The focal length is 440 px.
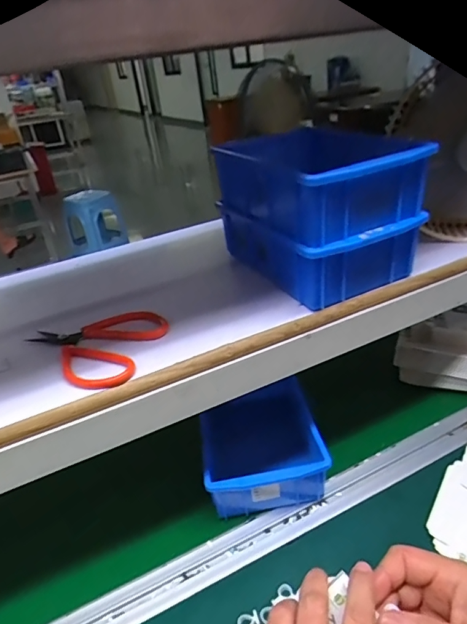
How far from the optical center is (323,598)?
281 millimetres

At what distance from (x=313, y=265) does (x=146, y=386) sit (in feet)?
0.558

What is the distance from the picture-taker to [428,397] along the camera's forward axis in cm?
62.4

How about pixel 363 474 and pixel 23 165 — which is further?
pixel 23 165

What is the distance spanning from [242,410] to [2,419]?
0.995 ft

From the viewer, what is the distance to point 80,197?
2680 mm

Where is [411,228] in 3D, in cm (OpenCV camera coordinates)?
(15.9, -7.5, 39.6)

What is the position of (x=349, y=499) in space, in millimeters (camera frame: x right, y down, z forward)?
(127, 205, 484)

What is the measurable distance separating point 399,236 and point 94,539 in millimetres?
607

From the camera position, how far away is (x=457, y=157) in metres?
0.453

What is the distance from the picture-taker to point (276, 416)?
58.3cm

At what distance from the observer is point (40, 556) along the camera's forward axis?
2.142ft

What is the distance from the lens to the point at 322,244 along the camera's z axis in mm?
362

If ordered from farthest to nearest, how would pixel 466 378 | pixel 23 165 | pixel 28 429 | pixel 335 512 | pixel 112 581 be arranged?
pixel 23 165
pixel 112 581
pixel 466 378
pixel 335 512
pixel 28 429

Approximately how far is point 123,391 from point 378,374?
1.398 ft

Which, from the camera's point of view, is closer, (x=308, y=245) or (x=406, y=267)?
(x=308, y=245)

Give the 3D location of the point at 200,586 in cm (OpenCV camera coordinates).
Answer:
(-3.2, 26.8, 43.2)

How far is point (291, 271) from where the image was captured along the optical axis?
39.9 centimetres

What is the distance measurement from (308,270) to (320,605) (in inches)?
9.59

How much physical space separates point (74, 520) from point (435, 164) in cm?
70.2

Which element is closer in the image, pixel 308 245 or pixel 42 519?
pixel 308 245

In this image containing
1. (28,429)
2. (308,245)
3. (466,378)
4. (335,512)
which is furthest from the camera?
(466,378)

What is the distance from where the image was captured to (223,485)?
0.454 metres
